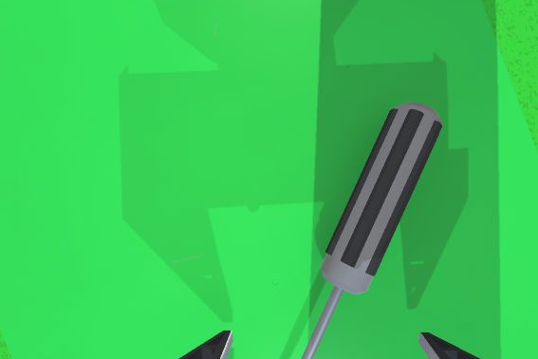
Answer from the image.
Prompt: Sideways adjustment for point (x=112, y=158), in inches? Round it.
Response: Approximately 4 in left.

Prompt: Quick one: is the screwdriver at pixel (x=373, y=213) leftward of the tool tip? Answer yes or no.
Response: no

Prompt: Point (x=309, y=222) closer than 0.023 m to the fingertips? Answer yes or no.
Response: no

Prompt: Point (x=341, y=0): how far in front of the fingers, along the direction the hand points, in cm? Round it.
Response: 3 cm in the pointing direction.

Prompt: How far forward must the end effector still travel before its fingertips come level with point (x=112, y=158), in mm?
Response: 12 mm in the pointing direction.

